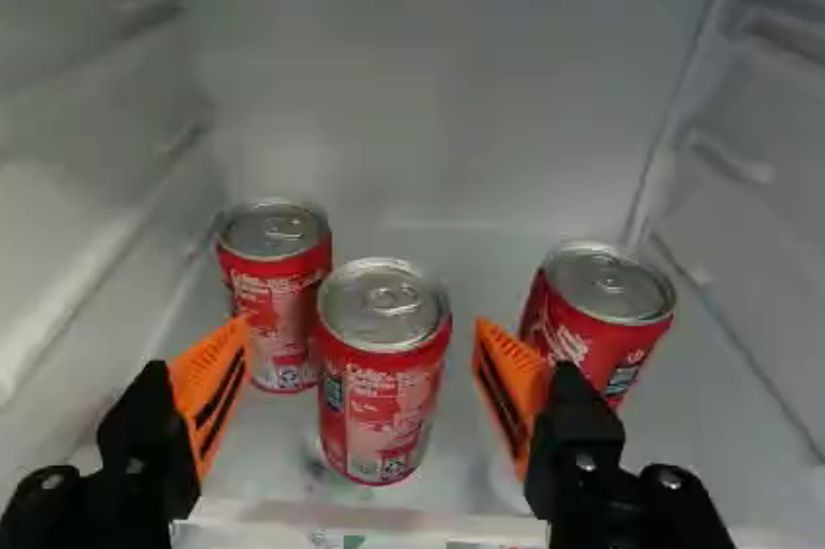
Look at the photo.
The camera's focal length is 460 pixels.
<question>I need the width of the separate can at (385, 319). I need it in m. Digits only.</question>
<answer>0.048</answer>
